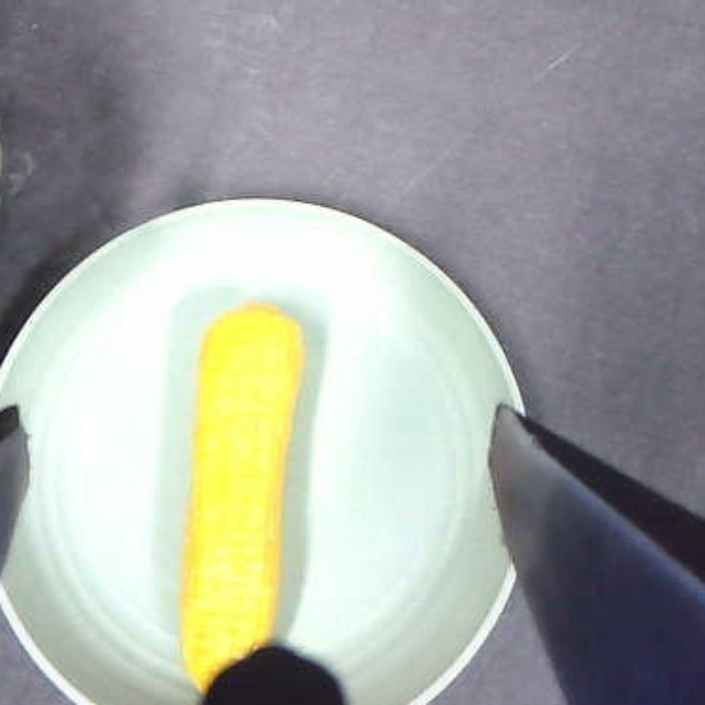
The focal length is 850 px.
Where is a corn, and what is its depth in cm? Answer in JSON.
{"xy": [242, 481], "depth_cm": 29.3}
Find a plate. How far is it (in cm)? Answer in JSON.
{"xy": [415, 360], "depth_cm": 34.1}
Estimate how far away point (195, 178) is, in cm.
38.4
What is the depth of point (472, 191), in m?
0.377
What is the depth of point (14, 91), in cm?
40.4
